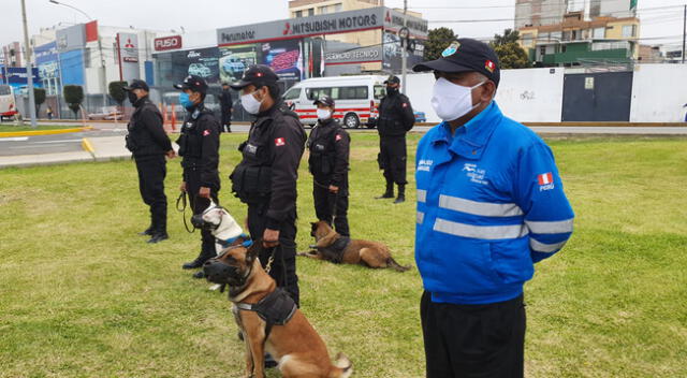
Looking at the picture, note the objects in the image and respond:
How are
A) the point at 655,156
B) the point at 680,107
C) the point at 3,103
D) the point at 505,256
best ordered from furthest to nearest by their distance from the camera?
the point at 3,103 → the point at 680,107 → the point at 655,156 → the point at 505,256

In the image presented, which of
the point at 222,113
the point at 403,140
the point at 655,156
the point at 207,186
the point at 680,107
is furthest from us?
the point at 680,107

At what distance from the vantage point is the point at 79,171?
1094cm

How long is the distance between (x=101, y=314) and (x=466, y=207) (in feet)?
11.9

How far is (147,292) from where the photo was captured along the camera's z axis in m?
4.80

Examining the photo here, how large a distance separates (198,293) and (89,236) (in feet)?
9.71

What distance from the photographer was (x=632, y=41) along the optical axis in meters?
61.8

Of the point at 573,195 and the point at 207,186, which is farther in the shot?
the point at 573,195

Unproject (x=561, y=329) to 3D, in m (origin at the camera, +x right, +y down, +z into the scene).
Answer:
(1.75, 1.12, 3.96)

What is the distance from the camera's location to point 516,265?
1959 millimetres

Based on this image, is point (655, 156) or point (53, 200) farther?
point (655, 156)

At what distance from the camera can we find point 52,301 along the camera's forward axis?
14.9 ft

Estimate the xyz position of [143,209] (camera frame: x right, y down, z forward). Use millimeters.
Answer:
(-3385, 354, 8352)

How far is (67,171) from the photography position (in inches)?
431

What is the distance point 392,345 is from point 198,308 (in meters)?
1.82

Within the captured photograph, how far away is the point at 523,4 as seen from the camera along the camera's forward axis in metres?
79.8

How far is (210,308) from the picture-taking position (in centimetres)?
442

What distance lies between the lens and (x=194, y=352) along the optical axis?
12.0 ft

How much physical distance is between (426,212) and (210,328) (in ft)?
8.56

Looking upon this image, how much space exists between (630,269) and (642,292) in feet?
2.25

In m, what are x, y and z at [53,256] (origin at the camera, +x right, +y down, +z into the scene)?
(-3.49, 0.81, 5.94)

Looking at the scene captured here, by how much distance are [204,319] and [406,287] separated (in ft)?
6.32

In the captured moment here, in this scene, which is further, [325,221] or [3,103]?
[3,103]
